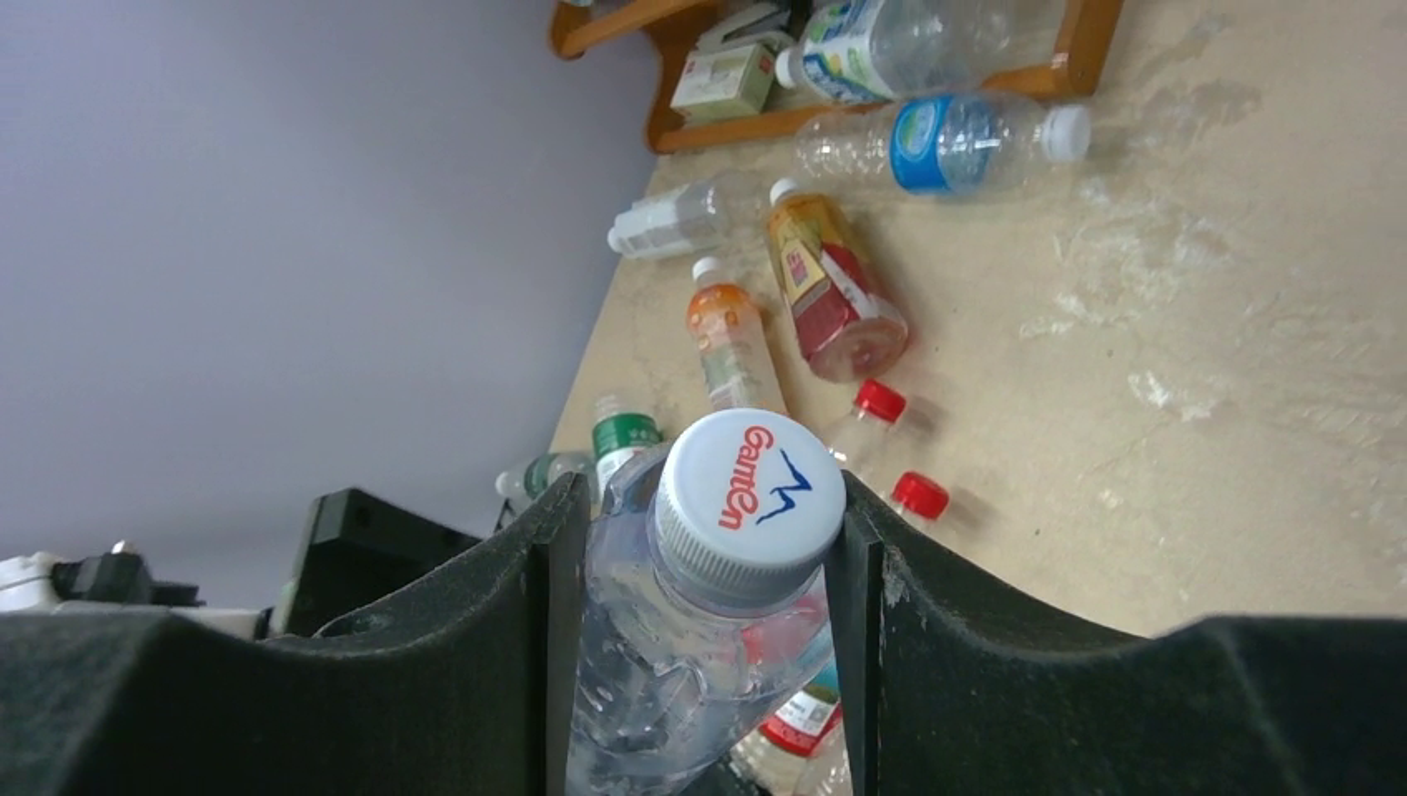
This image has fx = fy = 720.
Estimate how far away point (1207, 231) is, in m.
0.380
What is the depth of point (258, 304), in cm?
68.0
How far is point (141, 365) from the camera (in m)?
0.645
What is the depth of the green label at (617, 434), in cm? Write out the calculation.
Physical size ≈ 6.1 cm
Opposite edges: (593, 440), (656, 425)
Apparent size = sqrt((656 - 593)^2 + (440 - 425)^2) = 65 px
Distance from the camera = focal length * physical size / apparent size = 720 * 6.1 / 65 = 67.6 cm
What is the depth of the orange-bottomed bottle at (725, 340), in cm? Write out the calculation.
Physical size ≈ 5.6 cm
Opposite edges: (698, 348), (764, 330)
Apparent size = sqrt((764 - 698)^2 + (348 - 330)^2) = 68 px
Distance from the camera = focal length * physical size / apparent size = 720 * 5.6 / 68 = 59.3 cm
